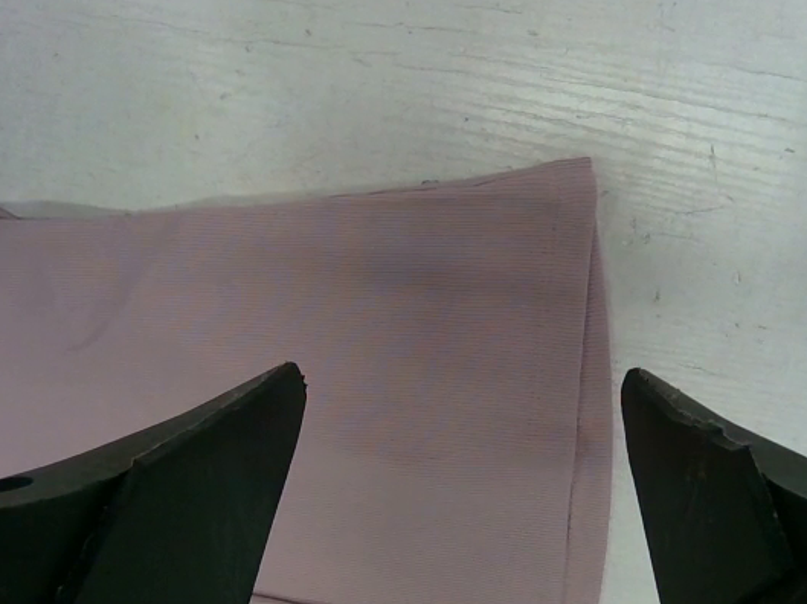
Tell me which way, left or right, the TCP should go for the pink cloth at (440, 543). left
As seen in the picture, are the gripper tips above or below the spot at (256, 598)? above
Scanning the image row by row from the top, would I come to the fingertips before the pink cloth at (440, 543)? yes
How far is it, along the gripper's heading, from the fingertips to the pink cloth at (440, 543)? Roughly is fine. about 8 millimetres
